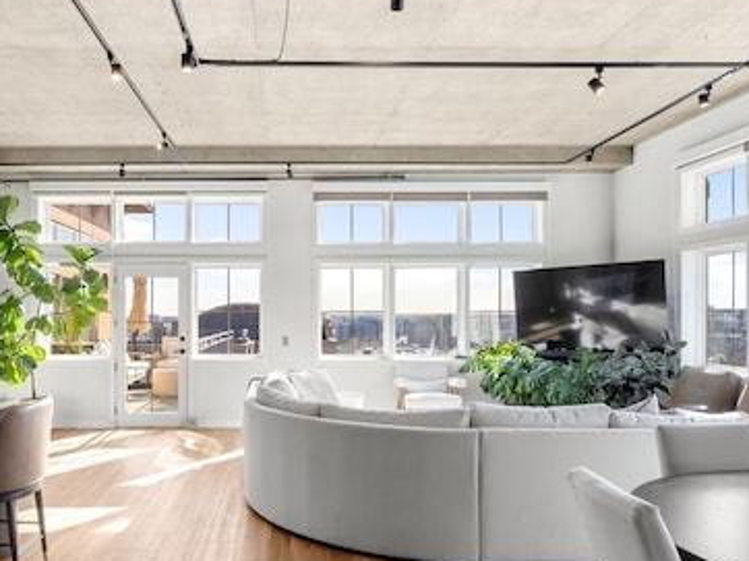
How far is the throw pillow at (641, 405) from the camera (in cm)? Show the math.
Endpoints: (625, 411), (658, 396)
True size ~ 22.8 cm
Apparent size = sqrt((658 - 625)**2 + (411 - 396)**2) = 36 px
Focal length ~ 640 px
Depth = focal length * true size / apparent size = 640 * 22.8 / 36 = 405.3 cm
